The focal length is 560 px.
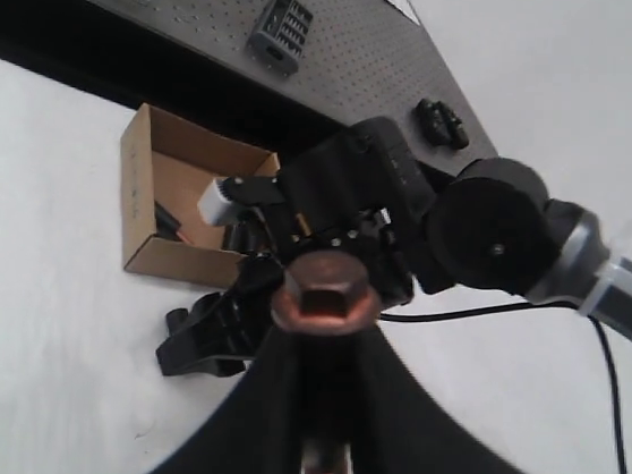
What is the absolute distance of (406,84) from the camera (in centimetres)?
97.7

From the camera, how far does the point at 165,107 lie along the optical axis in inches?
25.06

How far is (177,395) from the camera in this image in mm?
408

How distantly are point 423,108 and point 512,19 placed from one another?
0.378 metres

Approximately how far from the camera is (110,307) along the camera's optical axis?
1.365 ft

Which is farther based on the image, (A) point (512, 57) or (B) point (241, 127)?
(A) point (512, 57)

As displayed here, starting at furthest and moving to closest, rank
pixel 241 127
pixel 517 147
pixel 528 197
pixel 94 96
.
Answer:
pixel 517 147
pixel 241 127
pixel 94 96
pixel 528 197

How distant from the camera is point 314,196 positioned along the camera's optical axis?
34.2 centimetres

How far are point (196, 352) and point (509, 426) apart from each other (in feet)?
1.406

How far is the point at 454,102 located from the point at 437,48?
0.252 meters

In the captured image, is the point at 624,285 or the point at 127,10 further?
the point at 127,10

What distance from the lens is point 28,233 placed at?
1.345 feet

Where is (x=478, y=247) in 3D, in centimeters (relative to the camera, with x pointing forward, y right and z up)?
(30.4, 8.8, -0.6)

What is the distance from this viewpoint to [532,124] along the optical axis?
3.401 feet

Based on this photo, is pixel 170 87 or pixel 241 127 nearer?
pixel 170 87

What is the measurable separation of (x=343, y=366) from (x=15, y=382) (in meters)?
0.312

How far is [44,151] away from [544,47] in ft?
3.022

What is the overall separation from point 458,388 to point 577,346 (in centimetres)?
37.6

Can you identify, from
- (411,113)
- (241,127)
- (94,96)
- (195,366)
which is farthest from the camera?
(411,113)

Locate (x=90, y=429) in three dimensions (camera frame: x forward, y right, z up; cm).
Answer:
(35.7, -14.0, -11.9)

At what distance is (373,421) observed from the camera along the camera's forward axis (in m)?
0.083

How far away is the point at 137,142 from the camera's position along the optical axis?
48.8cm

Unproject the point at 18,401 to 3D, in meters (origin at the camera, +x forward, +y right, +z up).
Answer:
(0.340, -0.176, -0.098)
